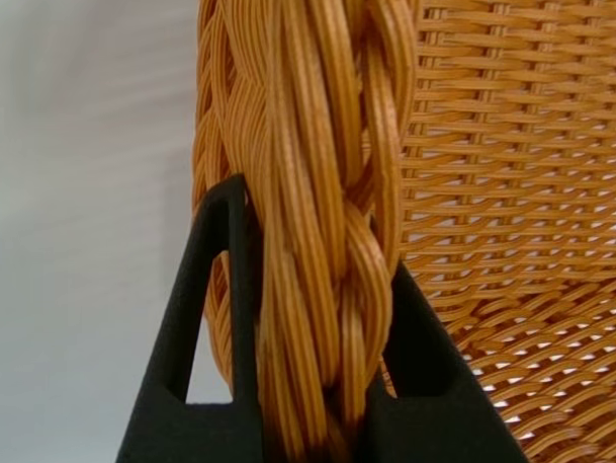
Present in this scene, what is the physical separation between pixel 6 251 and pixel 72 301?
1.05 inches

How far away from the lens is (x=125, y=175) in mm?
196

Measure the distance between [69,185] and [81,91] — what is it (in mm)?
28

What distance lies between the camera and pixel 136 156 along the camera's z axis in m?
0.196

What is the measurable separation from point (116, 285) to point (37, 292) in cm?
2.5

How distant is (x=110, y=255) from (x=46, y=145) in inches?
1.60

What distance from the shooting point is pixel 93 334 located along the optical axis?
205 mm

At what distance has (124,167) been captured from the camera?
0.195 meters

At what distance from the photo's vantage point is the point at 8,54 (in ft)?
0.544

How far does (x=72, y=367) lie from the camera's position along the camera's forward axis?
203 millimetres

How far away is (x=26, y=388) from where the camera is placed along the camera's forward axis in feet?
0.643

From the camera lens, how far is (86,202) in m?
0.191

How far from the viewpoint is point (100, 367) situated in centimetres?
20.9

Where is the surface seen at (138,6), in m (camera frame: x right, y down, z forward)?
(-0.049, -0.065, 0.183)

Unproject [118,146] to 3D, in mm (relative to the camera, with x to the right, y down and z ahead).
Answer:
(-57, -26, 192)

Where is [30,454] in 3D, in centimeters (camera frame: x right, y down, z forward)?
(-9.0, 7.2, 20.3)
